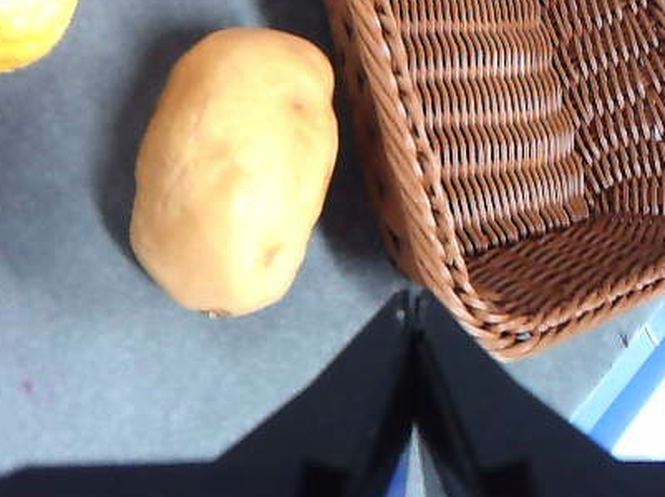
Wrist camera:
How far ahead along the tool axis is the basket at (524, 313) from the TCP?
11.1 centimeters
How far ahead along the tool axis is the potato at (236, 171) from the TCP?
8.6 centimeters
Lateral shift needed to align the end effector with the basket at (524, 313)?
3.9 centimeters right
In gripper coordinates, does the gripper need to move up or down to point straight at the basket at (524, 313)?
down
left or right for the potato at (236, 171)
left
